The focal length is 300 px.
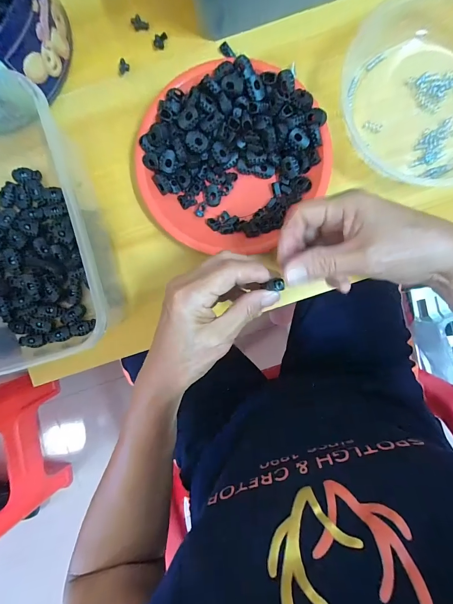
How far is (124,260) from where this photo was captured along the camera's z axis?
0.333 m

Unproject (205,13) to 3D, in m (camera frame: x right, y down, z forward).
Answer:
(-0.022, -0.304, 0.313)

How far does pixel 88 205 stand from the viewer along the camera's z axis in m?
0.320

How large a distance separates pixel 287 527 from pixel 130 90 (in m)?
0.425

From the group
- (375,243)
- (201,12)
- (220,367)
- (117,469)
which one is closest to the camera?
(375,243)

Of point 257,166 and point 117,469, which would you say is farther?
point 257,166

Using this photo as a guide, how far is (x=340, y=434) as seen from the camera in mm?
450

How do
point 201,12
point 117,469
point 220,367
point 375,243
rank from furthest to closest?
point 220,367
point 201,12
point 117,469
point 375,243

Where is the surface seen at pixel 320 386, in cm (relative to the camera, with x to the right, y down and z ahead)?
(15.3, 13.7, 48.4)

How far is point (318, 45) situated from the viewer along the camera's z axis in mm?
310

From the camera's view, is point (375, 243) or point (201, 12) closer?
point (375, 243)

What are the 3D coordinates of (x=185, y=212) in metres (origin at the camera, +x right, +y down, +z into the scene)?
(-0.045, -0.098, 0.328)

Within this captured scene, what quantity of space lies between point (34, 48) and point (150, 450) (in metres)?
0.396

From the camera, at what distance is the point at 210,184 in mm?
325

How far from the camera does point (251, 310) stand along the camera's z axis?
0.796 feet

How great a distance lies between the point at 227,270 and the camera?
0.226 meters

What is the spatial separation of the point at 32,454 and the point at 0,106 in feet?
2.580

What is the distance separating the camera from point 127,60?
1.083 ft

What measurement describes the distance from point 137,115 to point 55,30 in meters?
0.107

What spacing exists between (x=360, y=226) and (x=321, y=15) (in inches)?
9.59

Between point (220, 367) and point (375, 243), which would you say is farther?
point (220, 367)

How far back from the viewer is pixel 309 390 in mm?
495

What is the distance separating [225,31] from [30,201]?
0.924 feet
